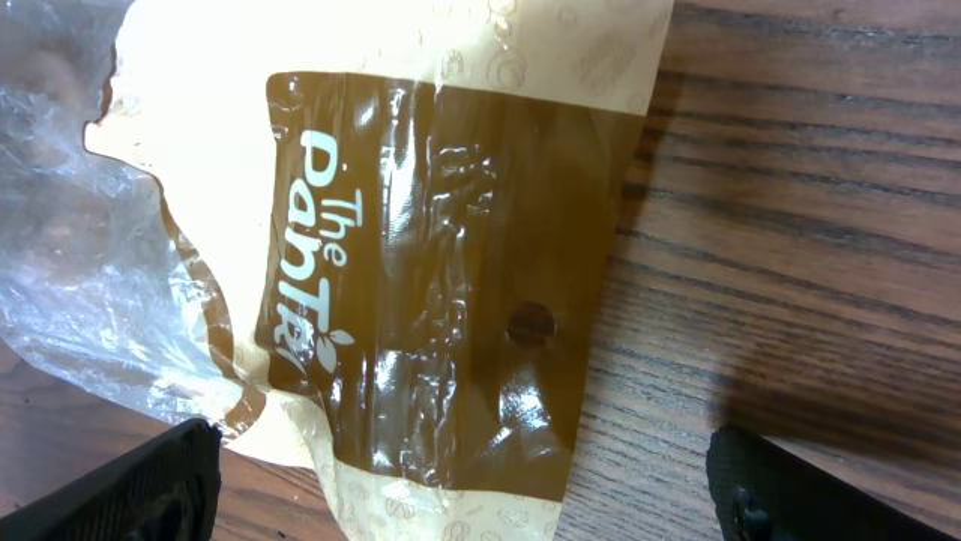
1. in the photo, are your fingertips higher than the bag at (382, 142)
No.
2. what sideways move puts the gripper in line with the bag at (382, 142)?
To be in line with the bag at (382, 142), the fingertips should slide 0.5 in to the left.
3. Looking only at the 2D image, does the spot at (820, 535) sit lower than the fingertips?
Yes.
